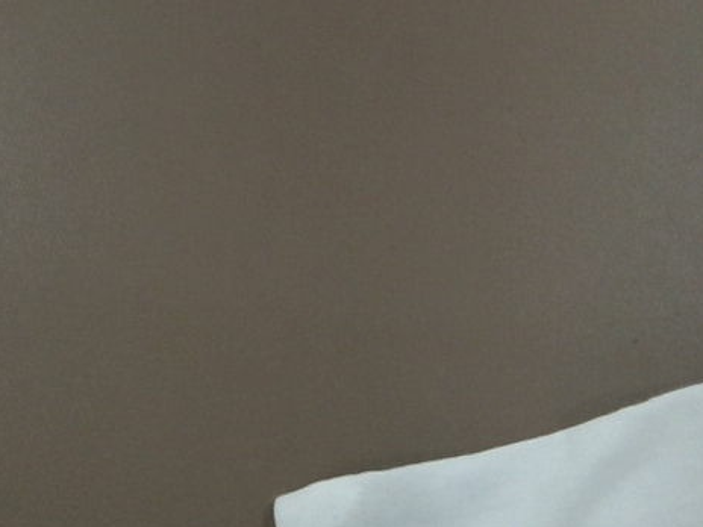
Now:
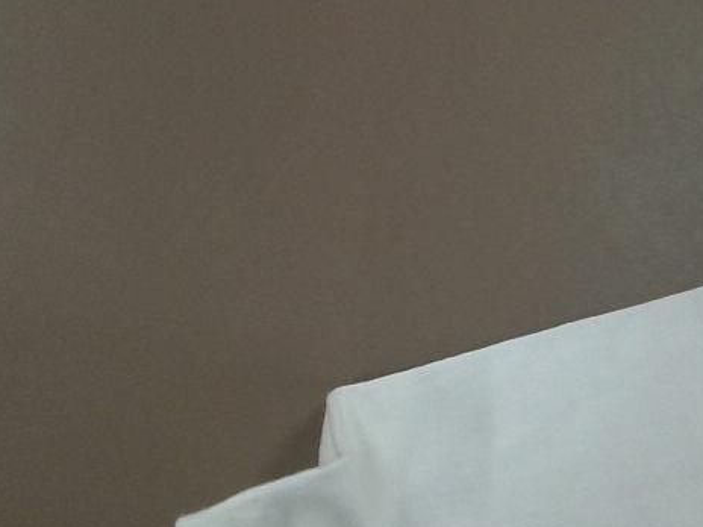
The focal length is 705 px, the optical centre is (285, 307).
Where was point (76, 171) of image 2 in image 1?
[249, 135]
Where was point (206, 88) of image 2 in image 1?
[392, 42]
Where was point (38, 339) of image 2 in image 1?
[224, 331]
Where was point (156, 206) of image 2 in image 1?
[349, 175]
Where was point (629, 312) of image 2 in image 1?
out of view
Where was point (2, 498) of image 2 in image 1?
out of view
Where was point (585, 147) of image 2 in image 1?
out of view
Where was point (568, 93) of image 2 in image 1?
out of view
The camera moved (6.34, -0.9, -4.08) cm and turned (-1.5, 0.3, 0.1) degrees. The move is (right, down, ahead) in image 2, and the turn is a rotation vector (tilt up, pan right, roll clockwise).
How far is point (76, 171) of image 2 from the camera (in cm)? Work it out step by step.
Same point in image 1: (249, 135)
Lens distortion: small
Without the rotation = (249, 135) rotated by (1.5, -0.3, -0.1) degrees = (245, 115)
Shift in x = 245 - 76 = 169 px
Pixels from centre = 245 - 285 = -40 px
Depth = (focal length · move right - pixels from centre · move ahead) / shift = (705 · 6.34 - (-40) · (-4.08)) / 169 = (4469.7 - 163.2) / 169 = 4306.5 / 169 = 25.5 cm
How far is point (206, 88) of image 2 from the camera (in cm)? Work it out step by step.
Same point in image 1: (392, 42)
Lens distortion: small
Without the rotation = (392, 42) rotated by (1.5, -0.3, -0.1) degrees = (389, 21)
Shift in x = 389 - 206 = 183 px
Pixels from centre = 389 - 285 = 104 px
Depth = (focal length · move right - pixels from centre · move ahead) / shift = (705 · 6.34 - 104 · (-4.08)) / 183 = (4469.7 - (-424.32)) / 183 = 4894.02 / 183 = 26.7 cm
